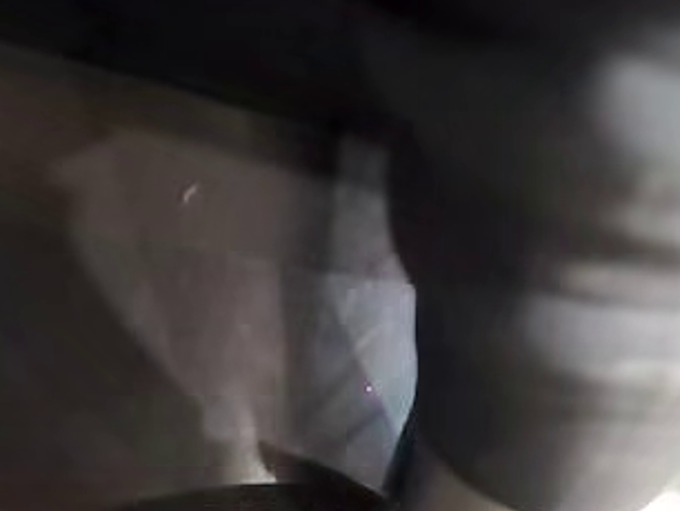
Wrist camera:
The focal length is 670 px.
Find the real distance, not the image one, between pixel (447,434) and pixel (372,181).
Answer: ~5.2 centimeters
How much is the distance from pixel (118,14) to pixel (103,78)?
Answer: ~1.0 centimeters
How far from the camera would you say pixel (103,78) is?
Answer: ~10.8 centimeters
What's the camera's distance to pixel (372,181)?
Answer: ~12.1 centimeters
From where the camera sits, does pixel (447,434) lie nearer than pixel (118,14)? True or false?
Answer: true
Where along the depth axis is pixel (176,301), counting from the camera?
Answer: ~11.2 centimeters
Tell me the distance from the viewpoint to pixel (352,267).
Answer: ~12.1 centimeters
